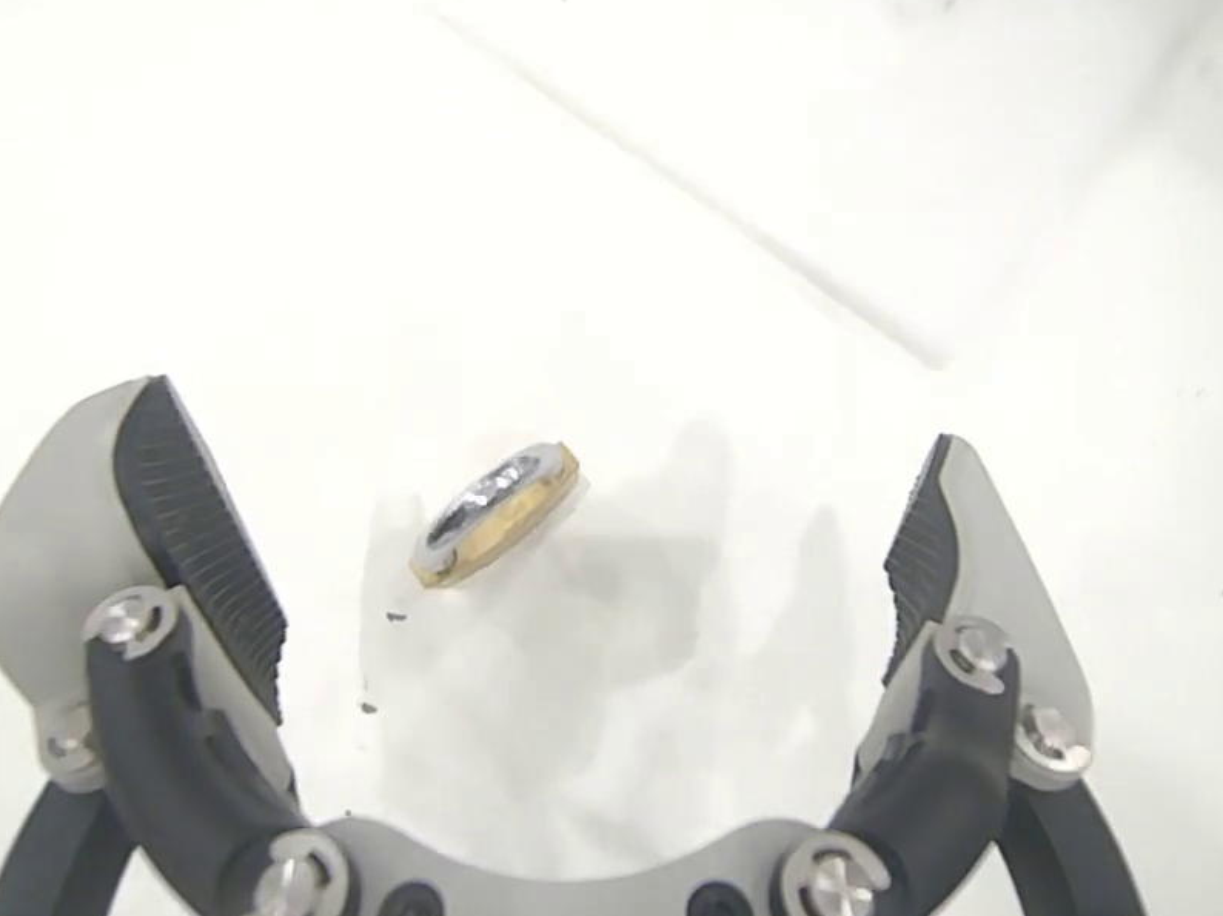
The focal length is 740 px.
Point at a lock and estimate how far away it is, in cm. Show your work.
Pixel: (496, 508)
Edge pixels: (412, 573), (574, 457)
Span in the image = √((574 - 412)² + (573 - 457)²) = 199 px
True span ≈ 5.1 cm
Depth = focal length × true span / span in the image = 740 × 5.1 / 199 = 19.0 cm
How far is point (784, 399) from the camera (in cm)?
21.1
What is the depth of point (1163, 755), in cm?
19.3
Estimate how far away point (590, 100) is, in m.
0.230
